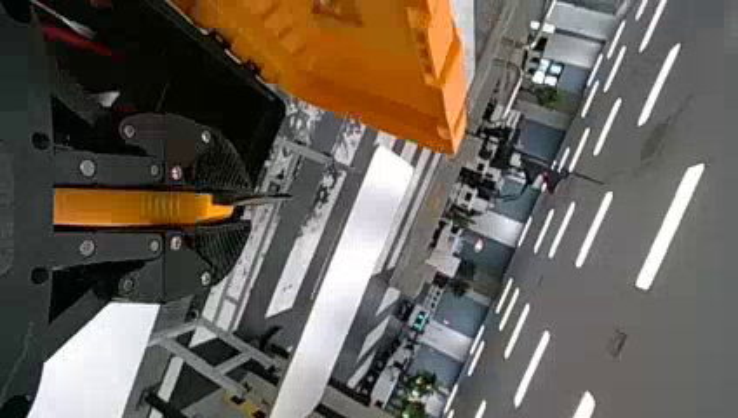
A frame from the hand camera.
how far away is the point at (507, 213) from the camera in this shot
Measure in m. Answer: 12.98m.
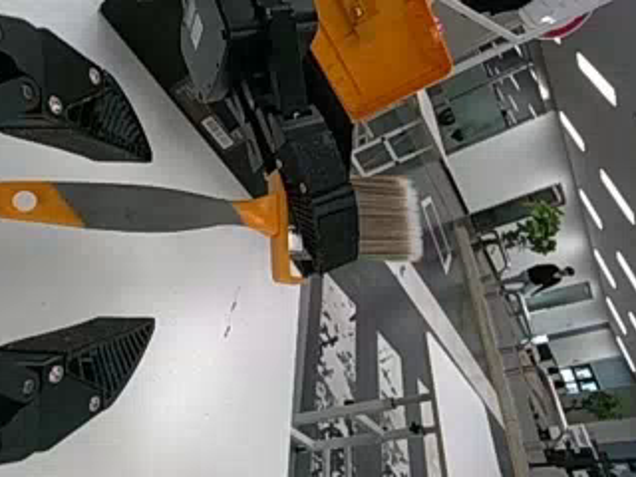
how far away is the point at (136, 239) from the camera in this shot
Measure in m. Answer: 0.42m.
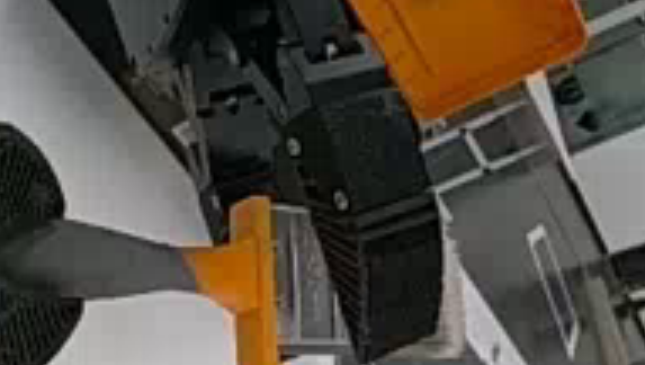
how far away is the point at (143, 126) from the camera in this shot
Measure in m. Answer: 0.59m.
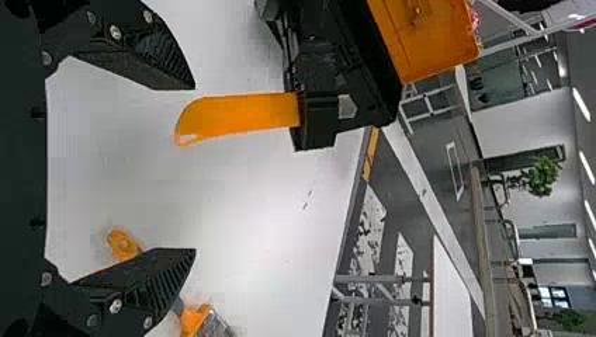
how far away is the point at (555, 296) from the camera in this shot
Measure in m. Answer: 9.93m.
